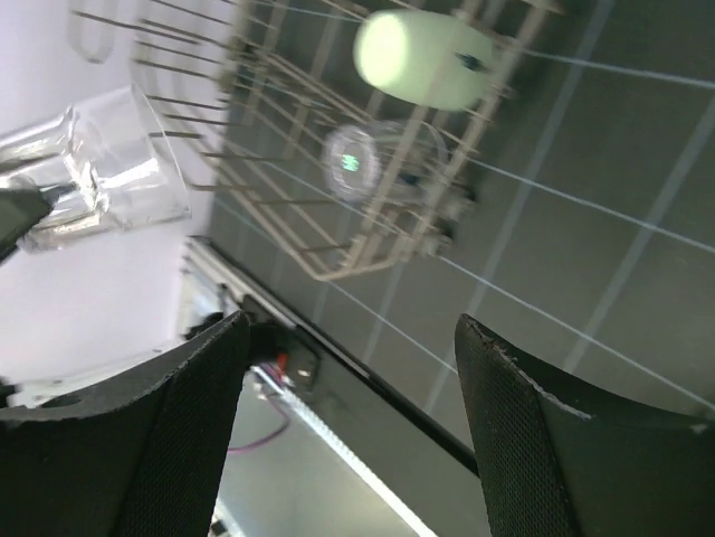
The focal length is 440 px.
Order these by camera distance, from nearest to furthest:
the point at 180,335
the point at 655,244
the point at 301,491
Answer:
the point at 655,244 < the point at 301,491 < the point at 180,335

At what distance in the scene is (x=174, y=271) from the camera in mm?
885

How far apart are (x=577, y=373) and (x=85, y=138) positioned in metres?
0.420

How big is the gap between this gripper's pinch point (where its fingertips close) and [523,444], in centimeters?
7.3

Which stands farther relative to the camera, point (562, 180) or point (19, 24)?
point (19, 24)

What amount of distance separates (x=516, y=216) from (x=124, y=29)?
0.611 m

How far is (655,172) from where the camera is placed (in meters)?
0.347

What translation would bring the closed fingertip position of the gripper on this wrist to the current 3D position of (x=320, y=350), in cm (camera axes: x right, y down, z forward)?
(-5.4, 10.1, 48.5)

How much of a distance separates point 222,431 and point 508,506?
7.6cm

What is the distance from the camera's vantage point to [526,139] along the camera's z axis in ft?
1.352

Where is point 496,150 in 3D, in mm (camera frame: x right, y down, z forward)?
(136, -117, 433)

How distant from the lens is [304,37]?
0.597m

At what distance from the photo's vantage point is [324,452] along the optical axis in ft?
2.117

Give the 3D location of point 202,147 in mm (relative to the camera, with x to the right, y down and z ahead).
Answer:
(-280, -217, 780)

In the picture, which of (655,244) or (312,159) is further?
(312,159)

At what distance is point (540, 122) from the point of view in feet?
1.322

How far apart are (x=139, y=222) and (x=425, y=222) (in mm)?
250

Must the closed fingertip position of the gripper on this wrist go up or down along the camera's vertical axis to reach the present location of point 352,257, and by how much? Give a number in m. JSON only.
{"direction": "up", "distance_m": 0.027}

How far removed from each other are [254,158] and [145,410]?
655 millimetres

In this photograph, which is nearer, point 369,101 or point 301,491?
point 369,101

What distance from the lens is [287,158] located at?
0.643 metres

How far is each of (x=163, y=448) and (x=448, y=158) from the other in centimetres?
42.7

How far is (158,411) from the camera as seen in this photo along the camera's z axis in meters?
0.082

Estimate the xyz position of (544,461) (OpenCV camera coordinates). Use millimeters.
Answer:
(34, 35, 79)

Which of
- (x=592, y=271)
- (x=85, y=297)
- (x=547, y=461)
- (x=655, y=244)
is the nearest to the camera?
(x=547, y=461)

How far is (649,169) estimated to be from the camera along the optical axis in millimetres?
350

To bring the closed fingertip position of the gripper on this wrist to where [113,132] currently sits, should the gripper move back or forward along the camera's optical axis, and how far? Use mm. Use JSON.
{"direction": "forward", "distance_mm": 77}
